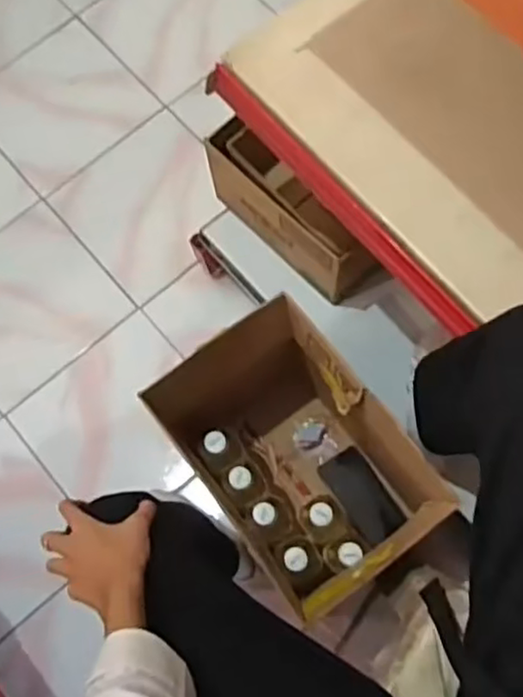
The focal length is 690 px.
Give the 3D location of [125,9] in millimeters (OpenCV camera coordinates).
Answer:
(-270, -671, 1412)

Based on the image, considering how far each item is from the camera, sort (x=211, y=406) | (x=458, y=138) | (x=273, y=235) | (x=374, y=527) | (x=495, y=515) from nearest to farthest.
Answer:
(x=495, y=515) → (x=458, y=138) → (x=211, y=406) → (x=273, y=235) → (x=374, y=527)

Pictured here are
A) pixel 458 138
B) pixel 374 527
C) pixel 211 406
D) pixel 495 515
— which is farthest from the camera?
pixel 374 527

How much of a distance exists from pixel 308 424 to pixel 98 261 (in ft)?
1.582

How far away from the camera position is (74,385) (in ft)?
3.872

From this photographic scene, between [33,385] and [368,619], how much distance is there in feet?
2.227

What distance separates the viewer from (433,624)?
2.037ft

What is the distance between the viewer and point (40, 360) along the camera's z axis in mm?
1199

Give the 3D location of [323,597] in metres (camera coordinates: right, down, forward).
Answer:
(0.074, 0.295, 0.799)

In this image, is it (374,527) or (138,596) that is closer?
(138,596)

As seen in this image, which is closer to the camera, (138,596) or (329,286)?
(138,596)

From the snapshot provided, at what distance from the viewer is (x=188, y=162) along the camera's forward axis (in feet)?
4.298

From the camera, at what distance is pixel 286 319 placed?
35.65 inches

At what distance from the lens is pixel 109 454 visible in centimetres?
115.2

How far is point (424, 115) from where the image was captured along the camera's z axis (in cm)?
84.1

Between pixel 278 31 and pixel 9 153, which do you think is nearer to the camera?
pixel 278 31

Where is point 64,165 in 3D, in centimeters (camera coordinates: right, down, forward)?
(-36.9, -34.2, 132.3)

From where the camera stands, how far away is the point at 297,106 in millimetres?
802

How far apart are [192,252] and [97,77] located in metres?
0.421

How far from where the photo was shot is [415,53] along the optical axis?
2.700 feet

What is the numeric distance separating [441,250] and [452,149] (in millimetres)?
166

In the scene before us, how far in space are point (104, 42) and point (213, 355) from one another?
0.834 meters

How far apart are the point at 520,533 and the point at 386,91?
56.0 centimetres
